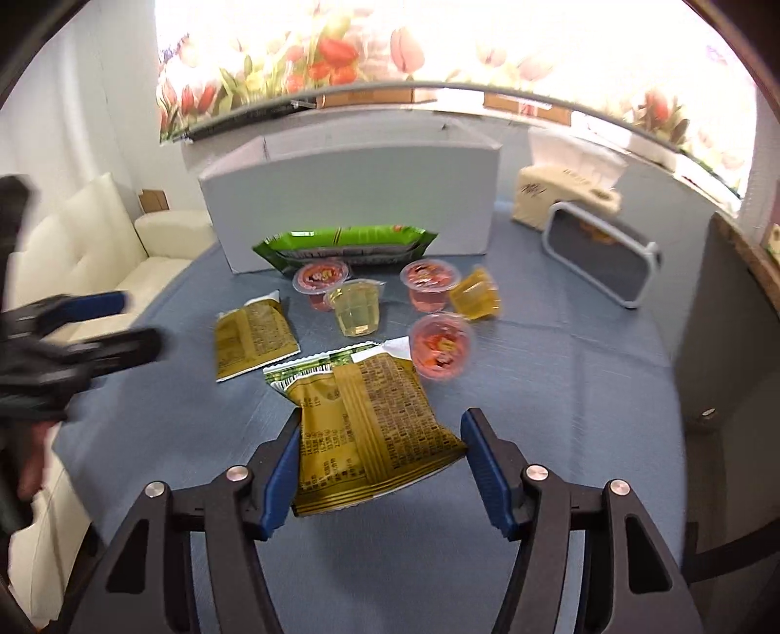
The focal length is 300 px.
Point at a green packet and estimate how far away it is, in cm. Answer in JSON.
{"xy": [345, 246], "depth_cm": 23.4}
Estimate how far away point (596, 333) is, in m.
0.218
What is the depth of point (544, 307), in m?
0.245
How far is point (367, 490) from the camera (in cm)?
9.4
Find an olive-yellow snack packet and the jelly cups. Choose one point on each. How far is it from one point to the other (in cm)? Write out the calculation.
Olive-yellow snack packet: at (370, 429), depth ≈ 10.1 cm
Jelly cups: at (358, 310), depth ≈ 21.9 cm
Offset in the image plane ≈ 5.4 cm
Depth offset = 21.9 - 10.1 = 11.8 cm
Straight-line distance = sqrt(offset in the image plane^2 + depth offset^2) = sqrt(5.4^2 + 11.8^2) = 13.0 cm
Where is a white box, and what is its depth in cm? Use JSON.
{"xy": [351, 195], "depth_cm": 24.9}
